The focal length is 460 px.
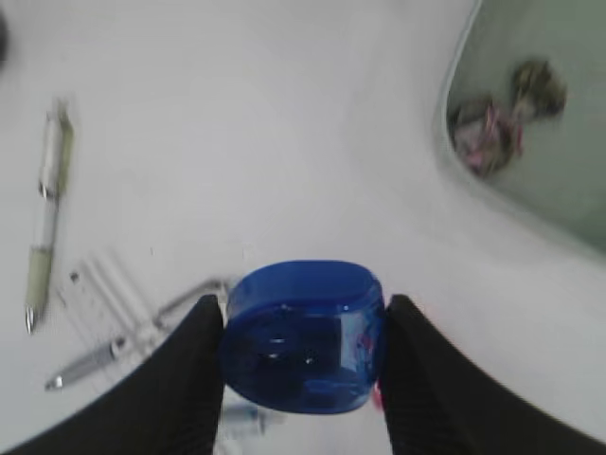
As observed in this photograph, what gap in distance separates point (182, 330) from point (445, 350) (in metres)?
0.053

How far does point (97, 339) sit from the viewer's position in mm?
308

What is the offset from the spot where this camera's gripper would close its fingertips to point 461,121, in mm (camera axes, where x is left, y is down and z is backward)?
(-89, -74, -141)

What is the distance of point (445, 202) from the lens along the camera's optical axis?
0.943 ft

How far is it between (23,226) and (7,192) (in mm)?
25

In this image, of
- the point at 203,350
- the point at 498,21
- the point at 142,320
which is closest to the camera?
the point at 203,350

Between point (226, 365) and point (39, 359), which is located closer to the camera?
point (226, 365)

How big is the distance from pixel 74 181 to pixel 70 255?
50 millimetres

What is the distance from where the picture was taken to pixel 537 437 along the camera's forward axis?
62mm

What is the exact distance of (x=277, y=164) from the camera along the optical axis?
29.9 centimetres

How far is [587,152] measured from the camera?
0.903 ft

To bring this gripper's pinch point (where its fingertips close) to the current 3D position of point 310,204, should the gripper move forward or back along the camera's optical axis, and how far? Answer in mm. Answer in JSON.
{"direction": "forward", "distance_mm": 176}

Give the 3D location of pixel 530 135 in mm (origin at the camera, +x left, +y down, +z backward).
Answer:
(-135, -44, -279)

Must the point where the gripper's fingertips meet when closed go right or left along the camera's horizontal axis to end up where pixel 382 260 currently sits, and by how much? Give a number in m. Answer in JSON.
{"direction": "right", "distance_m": 0.050}

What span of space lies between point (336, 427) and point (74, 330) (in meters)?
0.185

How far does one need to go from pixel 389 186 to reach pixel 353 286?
19.3 cm

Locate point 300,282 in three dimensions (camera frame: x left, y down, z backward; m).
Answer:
(0.001, 0.017, -0.106)

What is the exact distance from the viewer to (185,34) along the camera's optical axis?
30.3 centimetres

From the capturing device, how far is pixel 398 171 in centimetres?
29.0

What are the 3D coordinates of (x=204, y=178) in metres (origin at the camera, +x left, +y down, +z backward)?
(0.065, -0.020, -0.305)

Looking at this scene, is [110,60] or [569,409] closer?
[569,409]

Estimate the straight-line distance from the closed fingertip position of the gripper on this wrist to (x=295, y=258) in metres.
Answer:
0.177

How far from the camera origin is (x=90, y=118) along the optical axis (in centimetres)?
31.2

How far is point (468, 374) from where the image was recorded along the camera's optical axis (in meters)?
0.080

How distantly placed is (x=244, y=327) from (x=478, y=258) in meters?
0.217

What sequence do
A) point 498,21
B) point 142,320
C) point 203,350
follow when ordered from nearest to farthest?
point 203,350, point 498,21, point 142,320

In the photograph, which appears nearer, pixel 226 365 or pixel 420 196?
pixel 226 365
